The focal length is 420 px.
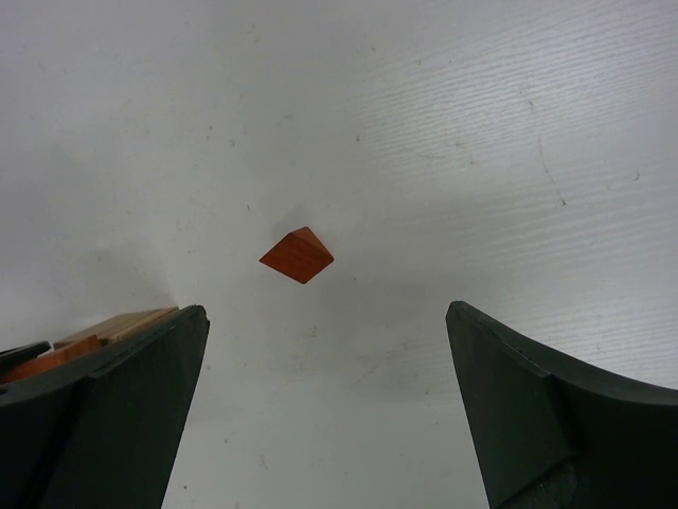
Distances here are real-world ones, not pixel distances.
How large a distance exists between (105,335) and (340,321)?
0.16 m

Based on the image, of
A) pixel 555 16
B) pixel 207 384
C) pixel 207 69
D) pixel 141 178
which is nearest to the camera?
pixel 555 16

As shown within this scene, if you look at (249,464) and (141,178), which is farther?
(249,464)

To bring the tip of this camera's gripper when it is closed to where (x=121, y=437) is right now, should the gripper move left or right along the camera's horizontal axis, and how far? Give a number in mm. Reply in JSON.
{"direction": "left", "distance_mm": 43}

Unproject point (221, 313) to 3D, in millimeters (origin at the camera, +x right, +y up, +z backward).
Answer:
(-88, -41, -308)

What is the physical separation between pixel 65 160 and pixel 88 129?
1.32 inches

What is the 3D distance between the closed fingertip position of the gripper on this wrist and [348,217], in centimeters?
12.7

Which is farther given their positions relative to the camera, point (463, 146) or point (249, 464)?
point (249, 464)

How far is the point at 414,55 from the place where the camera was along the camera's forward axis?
23.8 centimetres

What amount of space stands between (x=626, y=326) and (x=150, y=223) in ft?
1.05

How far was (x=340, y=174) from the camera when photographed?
26.3 cm

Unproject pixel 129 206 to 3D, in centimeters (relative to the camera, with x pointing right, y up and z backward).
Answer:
(-15.7, 3.8, -30.9)

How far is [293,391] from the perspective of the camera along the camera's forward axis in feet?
1.00

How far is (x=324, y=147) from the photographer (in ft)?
0.86

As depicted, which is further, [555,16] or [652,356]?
[652,356]

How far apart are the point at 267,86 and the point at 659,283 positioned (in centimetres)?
25.6

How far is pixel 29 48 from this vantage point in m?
0.30

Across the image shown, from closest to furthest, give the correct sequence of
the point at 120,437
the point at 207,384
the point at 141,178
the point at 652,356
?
the point at 120,437 → the point at 652,356 → the point at 141,178 → the point at 207,384

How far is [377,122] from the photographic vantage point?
251 millimetres

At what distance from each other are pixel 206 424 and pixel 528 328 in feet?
0.83

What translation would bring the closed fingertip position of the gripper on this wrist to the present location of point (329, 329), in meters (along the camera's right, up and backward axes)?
(-0.002, -0.030, -0.138)

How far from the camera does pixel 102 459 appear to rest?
84 mm

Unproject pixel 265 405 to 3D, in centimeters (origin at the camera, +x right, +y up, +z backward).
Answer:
(-5.7, -11.2, -31.5)

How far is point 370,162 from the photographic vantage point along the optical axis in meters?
0.26

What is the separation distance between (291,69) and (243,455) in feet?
0.94

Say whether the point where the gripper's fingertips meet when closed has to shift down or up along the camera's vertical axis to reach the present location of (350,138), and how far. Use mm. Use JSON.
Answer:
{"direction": "up", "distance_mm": 92}

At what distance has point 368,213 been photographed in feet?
0.87
